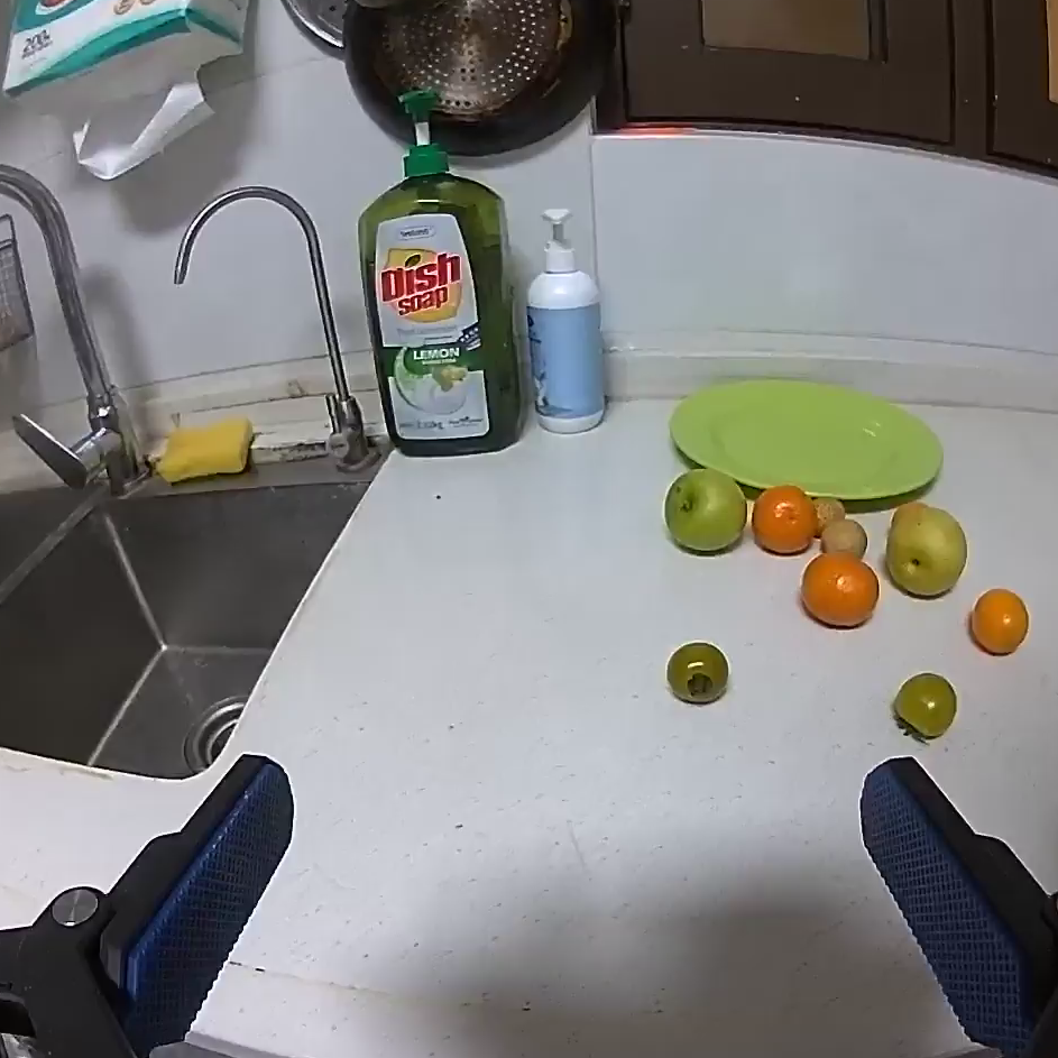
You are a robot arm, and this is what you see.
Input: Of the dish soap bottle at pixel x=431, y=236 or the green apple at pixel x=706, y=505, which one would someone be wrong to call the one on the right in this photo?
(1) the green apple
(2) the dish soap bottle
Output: (2)
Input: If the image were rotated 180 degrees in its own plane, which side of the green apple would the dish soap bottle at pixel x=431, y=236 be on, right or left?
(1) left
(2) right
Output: (2)
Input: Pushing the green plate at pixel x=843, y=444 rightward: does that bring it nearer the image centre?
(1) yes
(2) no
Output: (2)
